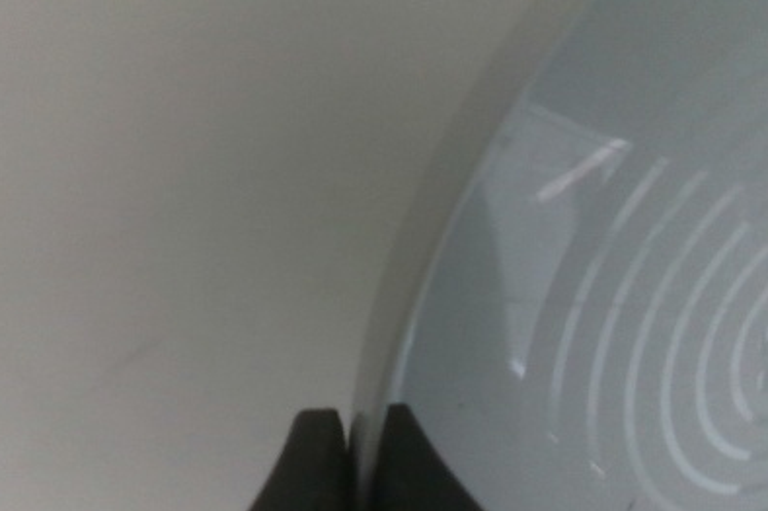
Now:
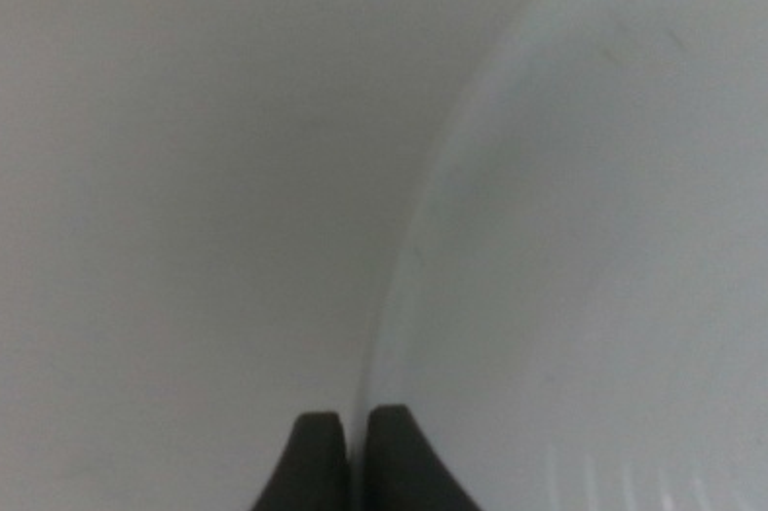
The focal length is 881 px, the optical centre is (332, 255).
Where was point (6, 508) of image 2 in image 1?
out of view
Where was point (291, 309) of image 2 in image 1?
[160, 118]
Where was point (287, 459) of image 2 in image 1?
on the gripper
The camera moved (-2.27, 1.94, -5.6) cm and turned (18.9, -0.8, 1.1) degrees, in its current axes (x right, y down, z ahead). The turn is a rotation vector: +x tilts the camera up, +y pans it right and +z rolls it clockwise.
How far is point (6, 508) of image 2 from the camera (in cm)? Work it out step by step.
Match in image 1: out of view, so can't triangulate
Depth ≈ 22.5 cm
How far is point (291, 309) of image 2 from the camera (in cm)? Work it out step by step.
Match in image 1: (160, 118)
Lens distortion: small
Without the rotation = (160, 118) rotated by (-18.9, 0.8, -1.1) degrees = (172, 415)
Shift in x = 172 − 291 = -119 px
Pixels from centre = 172 − 332 = -160 px
Depth = (focal length × move right − pixels from centre × move ahead) ÷ shift = (881 × (-2.27) − (-160) × (-5.6)) ÷ (-119) = (-1999.87 − 896) ÷ (-119) = -2895.87 ÷ (-119) = 24.3 cm
